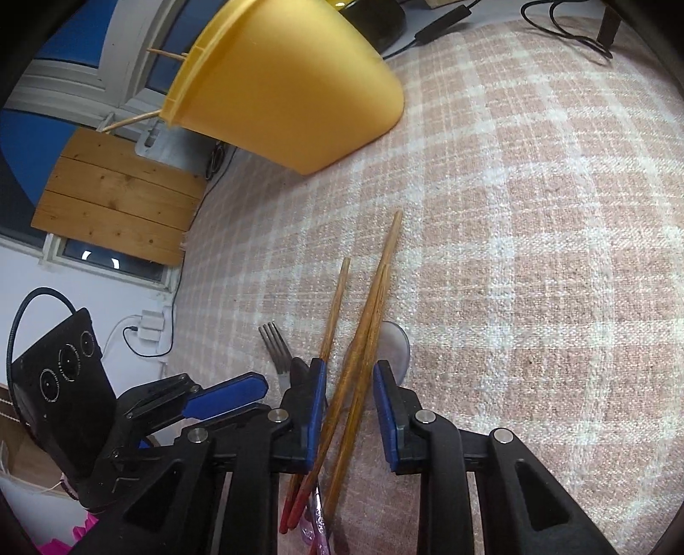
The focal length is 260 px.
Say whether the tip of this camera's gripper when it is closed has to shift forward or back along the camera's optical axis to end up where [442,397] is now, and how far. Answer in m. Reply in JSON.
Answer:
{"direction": "back", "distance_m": 0.021}

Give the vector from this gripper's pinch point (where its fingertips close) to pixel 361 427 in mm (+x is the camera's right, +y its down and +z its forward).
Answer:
(9, 36, 4)

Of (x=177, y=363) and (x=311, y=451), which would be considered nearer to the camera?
(x=311, y=451)

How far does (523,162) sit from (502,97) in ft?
0.186

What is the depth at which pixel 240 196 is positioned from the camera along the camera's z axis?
1.096 feet

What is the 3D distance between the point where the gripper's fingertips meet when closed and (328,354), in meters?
0.032

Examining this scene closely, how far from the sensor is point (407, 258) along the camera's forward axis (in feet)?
0.448

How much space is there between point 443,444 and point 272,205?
25.9 cm

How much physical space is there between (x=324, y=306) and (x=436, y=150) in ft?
0.405

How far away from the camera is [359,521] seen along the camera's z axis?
11.6 cm

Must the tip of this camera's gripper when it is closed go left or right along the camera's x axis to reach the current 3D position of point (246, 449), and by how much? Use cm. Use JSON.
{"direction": "left", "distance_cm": 2.8}

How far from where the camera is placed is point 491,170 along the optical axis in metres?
0.109

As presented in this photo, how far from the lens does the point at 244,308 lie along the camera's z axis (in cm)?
24.9

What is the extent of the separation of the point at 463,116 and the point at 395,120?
5.2 cm

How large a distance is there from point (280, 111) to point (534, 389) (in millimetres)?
206

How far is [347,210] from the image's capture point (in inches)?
6.91

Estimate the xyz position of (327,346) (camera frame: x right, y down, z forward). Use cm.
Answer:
(-1.1, 3.0, 16.0)

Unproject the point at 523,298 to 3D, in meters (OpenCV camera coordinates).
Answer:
(0.075, 0.001, 0.092)

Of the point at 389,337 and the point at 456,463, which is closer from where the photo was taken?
the point at 456,463

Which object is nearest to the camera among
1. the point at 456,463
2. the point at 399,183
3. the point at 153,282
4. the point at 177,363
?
the point at 456,463

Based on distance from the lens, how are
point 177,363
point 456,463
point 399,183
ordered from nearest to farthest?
point 456,463, point 399,183, point 177,363

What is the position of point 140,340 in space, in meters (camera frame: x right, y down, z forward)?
(-0.447, 0.096, 0.442)

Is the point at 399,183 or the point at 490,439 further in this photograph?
the point at 399,183

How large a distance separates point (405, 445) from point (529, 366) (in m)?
0.062

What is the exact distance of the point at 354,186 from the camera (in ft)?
0.579

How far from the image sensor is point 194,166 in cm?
53.9

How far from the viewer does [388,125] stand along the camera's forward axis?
0.159 metres
